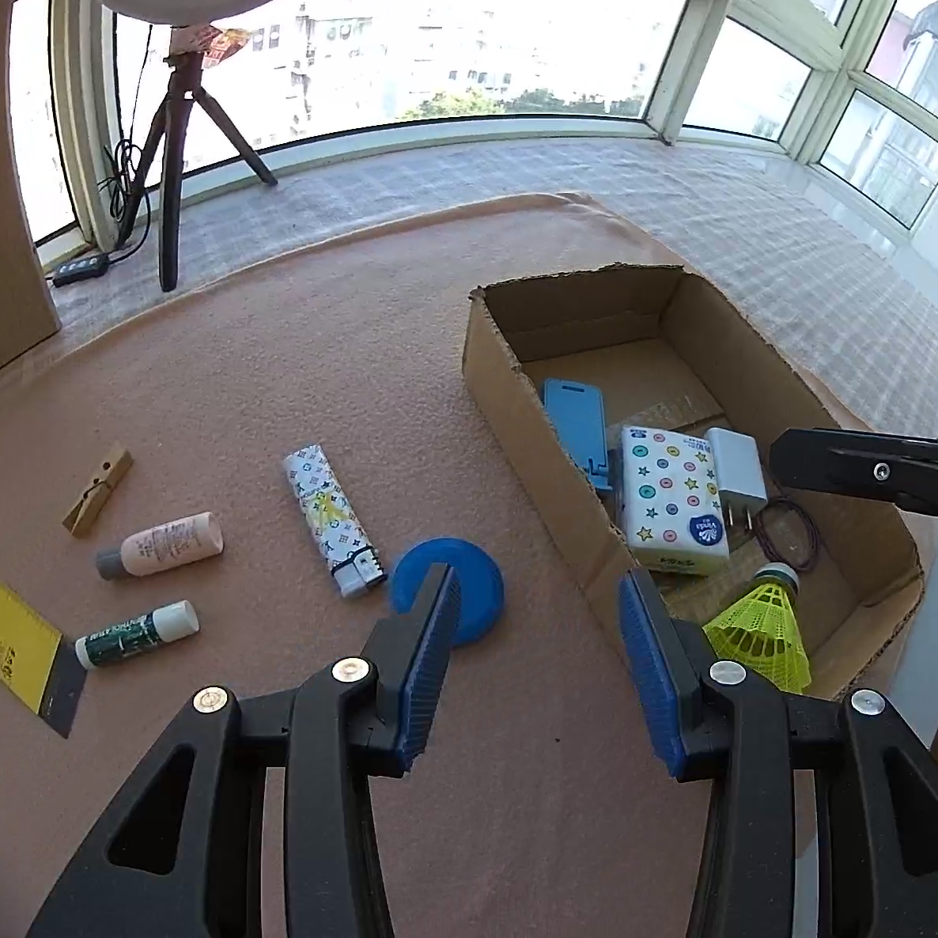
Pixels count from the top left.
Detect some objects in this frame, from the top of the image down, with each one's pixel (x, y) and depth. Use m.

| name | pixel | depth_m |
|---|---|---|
| cardboard box | [663, 348] | 0.347 |
| white power adapter | [743, 493] | 0.254 |
| pink small bottle | [198, 537] | 0.180 |
| blue round lid | [481, 583] | 0.209 |
| yellow shuttlecock | [760, 632] | 0.168 |

